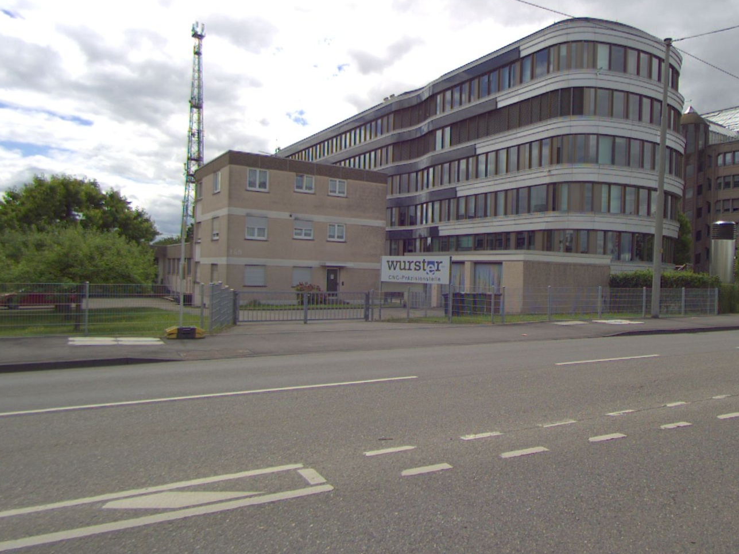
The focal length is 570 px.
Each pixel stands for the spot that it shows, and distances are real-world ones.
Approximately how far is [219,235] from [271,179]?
4636mm

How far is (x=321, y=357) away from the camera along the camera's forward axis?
10266mm

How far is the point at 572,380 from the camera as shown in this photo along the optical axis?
26.2 feet

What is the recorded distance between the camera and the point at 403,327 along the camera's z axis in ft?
49.0

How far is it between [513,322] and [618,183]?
99.9ft

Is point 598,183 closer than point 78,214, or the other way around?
point 78,214

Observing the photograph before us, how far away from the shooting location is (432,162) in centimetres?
5647

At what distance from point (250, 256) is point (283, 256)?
7.18ft

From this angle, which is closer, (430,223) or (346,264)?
(346,264)

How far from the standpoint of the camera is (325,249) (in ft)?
126

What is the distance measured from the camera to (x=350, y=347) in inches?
457

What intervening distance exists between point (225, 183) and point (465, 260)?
15.8 metres

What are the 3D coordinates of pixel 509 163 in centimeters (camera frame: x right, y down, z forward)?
(1195, -928, 4717)

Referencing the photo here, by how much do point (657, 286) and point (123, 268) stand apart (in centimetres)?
2222

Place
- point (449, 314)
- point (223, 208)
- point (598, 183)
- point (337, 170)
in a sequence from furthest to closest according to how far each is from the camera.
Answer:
point (598, 183), point (337, 170), point (223, 208), point (449, 314)

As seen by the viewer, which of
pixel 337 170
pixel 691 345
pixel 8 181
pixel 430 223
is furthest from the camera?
pixel 430 223

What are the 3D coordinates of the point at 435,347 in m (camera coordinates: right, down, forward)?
(1.39, 1.41, 11.78)

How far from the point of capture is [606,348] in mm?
11744

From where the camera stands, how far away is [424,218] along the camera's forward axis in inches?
2278

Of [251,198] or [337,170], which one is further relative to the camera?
[337,170]

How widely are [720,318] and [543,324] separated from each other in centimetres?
765

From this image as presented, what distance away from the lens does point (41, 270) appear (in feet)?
53.7

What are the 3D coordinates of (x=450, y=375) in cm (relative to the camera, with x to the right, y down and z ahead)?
(122, 142, 837)
